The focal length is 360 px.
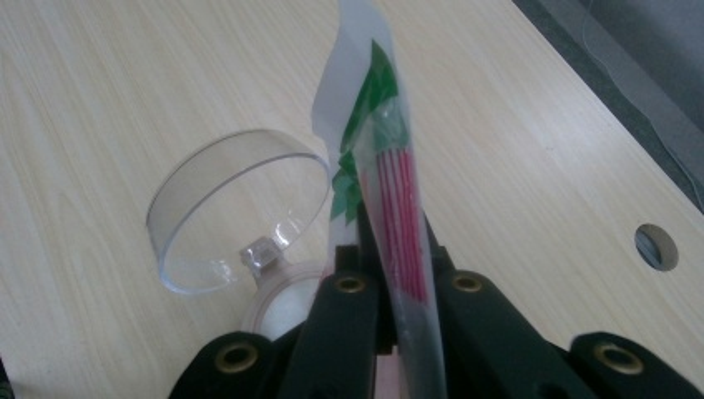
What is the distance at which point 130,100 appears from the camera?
0.306m

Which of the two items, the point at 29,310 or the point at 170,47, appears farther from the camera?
the point at 170,47

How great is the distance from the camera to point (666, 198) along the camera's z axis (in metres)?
0.376

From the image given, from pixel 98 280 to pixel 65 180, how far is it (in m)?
0.085

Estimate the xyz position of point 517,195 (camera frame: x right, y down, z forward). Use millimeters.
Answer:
(160, -5, 344)

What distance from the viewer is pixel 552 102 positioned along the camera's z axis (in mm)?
391

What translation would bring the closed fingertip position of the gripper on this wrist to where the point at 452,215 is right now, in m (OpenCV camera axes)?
(0.083, 0.005, 0.212)

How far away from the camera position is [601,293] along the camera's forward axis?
0.327 meters

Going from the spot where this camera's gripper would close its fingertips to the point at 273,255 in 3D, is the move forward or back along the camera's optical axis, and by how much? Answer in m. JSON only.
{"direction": "forward", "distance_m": 0.071}

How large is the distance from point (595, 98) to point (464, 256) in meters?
0.259

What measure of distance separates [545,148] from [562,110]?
5.8 cm

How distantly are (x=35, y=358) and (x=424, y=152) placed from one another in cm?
33.1

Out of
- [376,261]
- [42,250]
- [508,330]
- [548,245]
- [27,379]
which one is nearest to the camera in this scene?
[508,330]

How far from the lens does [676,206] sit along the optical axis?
0.375 metres

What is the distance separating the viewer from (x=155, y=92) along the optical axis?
1.025 ft

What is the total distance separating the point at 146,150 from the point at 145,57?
93mm

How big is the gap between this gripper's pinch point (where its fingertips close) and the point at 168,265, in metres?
0.078

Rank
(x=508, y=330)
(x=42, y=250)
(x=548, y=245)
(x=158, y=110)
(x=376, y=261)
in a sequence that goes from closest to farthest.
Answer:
1. (x=508, y=330)
2. (x=376, y=261)
3. (x=42, y=250)
4. (x=158, y=110)
5. (x=548, y=245)

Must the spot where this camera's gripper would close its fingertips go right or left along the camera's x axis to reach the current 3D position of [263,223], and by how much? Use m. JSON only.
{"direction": "left", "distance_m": 0.052}

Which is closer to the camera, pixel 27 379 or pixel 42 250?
pixel 27 379

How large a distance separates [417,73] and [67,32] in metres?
0.324

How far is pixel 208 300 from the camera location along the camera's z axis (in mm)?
265

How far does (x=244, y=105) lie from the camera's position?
0.323m

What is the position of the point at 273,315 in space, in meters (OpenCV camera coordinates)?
(-0.041, 0.060, 0.190)

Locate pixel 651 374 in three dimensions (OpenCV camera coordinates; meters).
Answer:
(0.045, 0.026, 0.054)

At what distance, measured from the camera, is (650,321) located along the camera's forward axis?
1.069 feet

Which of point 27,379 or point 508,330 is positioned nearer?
point 508,330
